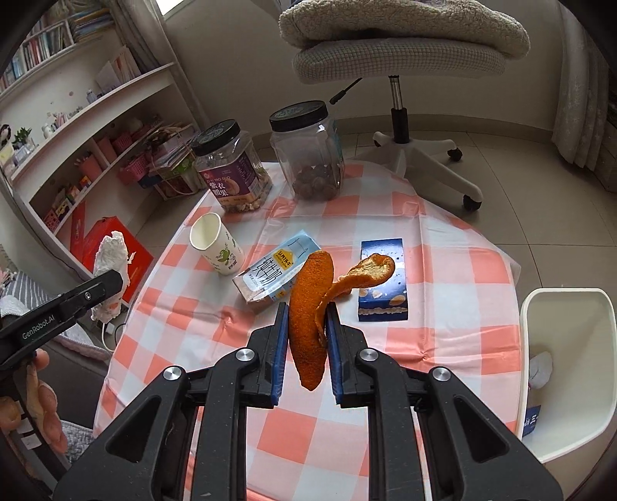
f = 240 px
**Need depth of the spot at pixel x=156, y=172 from the camera. [centimeters] Reply in plain English.**
Approximately 105.1 cm.

**Which is the more distant of the spot at pixel x=107, y=240 and the spot at pixel x=316, y=78? Reply in plain English.**
Probably the spot at pixel x=316, y=78.

**Which sits in front relative to the camera, the spot at pixel x=353, y=171 or the spot at pixel x=177, y=330? Reply in plain English.**
The spot at pixel x=177, y=330 is closer to the camera.

**Next: the spot at pixel x=177, y=114 or the spot at pixel x=299, y=351, which is closer to the camera? Reply in plain English.**
The spot at pixel x=299, y=351.

**Based on this photo, what's the distance between the spot at pixel x=177, y=114 and the spot at pixel x=107, y=240 (centimeters)? Reply in plain English.**
They're about 138.9 cm apart.

